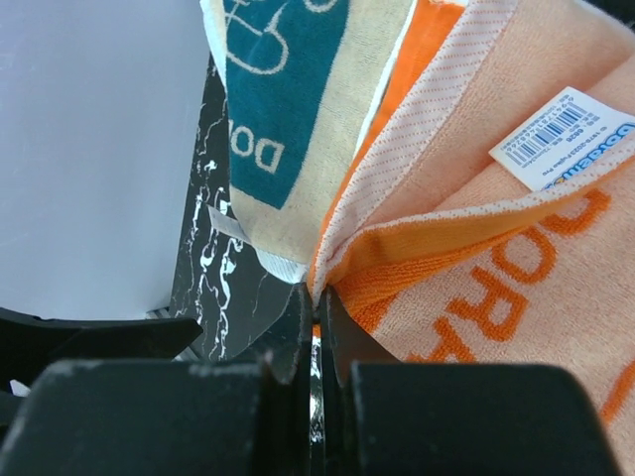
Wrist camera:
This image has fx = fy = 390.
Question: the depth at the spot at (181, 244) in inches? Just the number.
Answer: 18.8

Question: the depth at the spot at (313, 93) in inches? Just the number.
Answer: 11.5

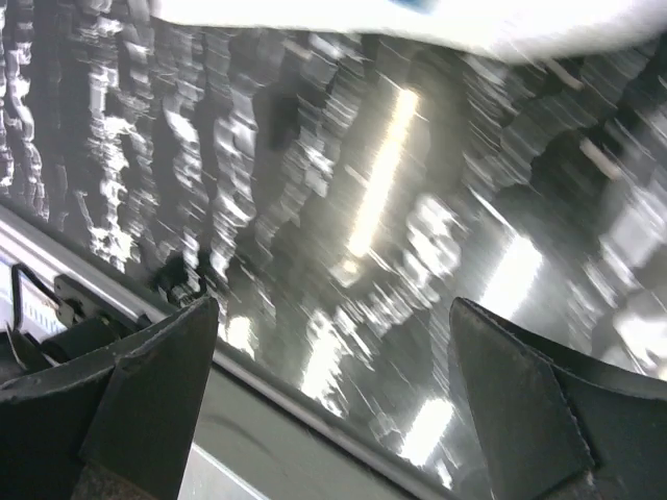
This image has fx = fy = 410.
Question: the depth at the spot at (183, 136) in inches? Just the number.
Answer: 12.9

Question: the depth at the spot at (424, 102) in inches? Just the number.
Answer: 9.3

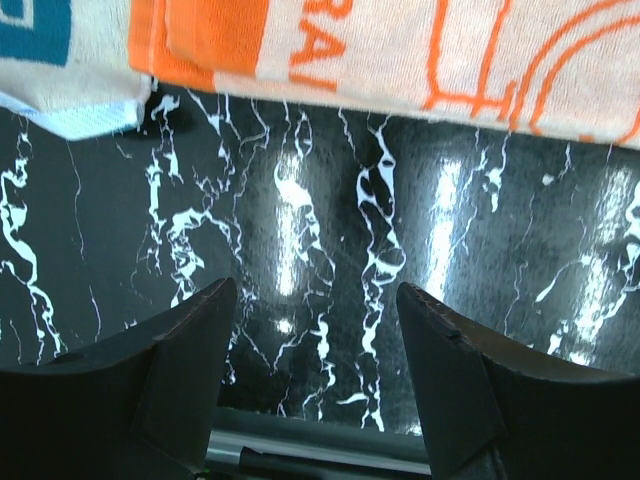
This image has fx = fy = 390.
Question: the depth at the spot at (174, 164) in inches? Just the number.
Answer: 10.5

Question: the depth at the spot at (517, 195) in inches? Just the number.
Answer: 9.5

